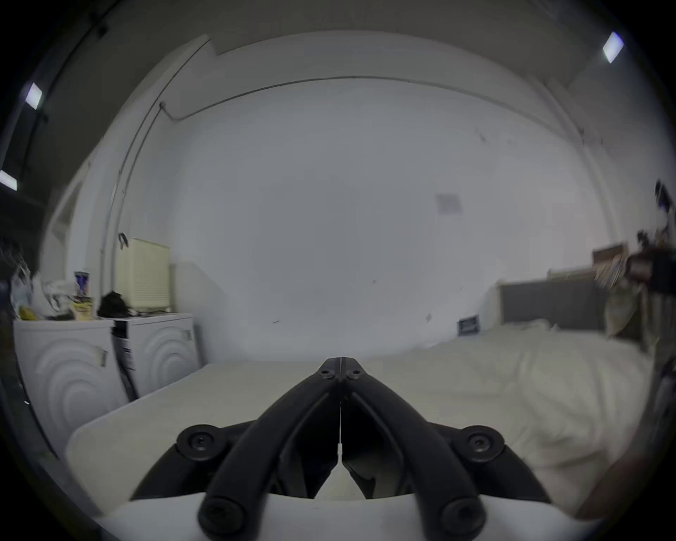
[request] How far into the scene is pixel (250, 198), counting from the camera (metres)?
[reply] Its depth is about 1.346 metres.
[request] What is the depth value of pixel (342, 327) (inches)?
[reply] Roughly 47.9 inches from the viewpoint.
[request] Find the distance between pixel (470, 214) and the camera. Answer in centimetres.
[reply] Roughly 129.7 centimetres.
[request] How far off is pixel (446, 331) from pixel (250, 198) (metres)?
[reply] Somewhere around 1.683 metres.
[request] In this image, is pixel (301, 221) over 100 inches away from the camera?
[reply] no
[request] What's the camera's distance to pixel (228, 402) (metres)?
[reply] I'd estimate 0.580 metres.
